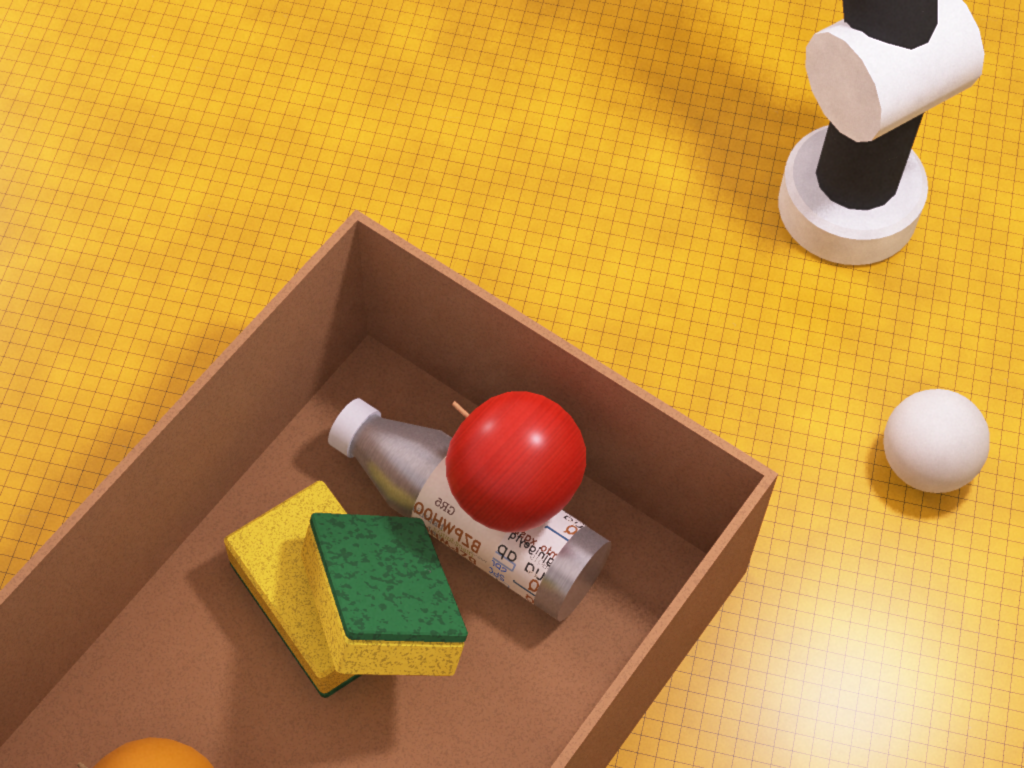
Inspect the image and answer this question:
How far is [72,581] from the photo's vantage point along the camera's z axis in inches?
35.95

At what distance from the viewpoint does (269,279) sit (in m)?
1.091

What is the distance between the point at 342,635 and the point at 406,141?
37.0cm

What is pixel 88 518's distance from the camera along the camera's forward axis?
890 millimetres

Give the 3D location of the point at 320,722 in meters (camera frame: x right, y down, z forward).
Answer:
(-0.099, 0.174, 0.957)

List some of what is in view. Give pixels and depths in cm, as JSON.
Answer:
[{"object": "bottle", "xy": [423, 492], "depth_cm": 97.4}, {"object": "sponge", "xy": [382, 595], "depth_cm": 91.0}]

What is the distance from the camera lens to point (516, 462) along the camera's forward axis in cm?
90.3

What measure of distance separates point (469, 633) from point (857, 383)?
270 millimetres

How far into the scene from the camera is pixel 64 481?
3.362 ft

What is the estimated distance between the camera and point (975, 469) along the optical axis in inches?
39.33

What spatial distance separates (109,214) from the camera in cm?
111.1

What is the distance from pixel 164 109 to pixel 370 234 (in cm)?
24.5

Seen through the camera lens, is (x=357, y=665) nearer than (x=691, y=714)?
Yes

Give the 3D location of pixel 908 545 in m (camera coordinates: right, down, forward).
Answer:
(0.217, 0.088, 1.016)

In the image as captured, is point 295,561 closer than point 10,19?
Yes

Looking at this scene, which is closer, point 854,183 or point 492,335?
point 492,335

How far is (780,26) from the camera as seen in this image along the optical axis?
119.3 cm
